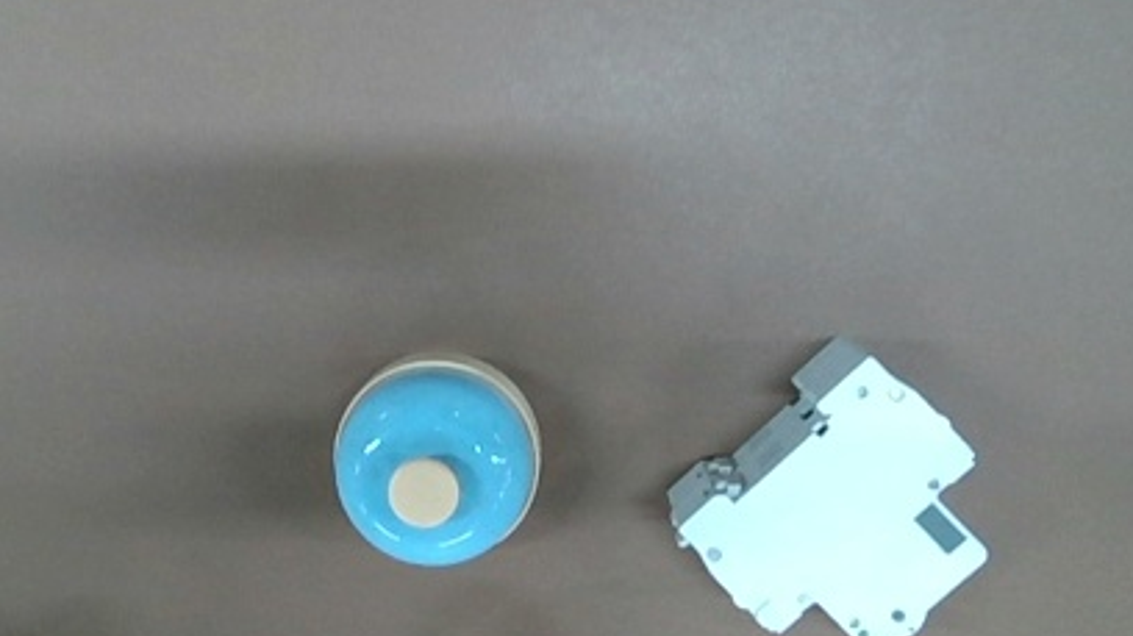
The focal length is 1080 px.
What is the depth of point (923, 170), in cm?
32.0
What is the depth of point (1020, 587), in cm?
33.3
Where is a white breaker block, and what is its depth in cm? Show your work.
Position in the image: (826, 512)
Opposite edges: (740, 607), (946, 421)
Apparent span = sqrt((946 - 740)^2 + (607 - 421)^2) = 278 px
True span ≈ 7.8 cm
Distance = focal length * true span / apparent span = 1080 * 7.8 / 278 = 30.3 cm
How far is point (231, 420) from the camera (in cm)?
34.4
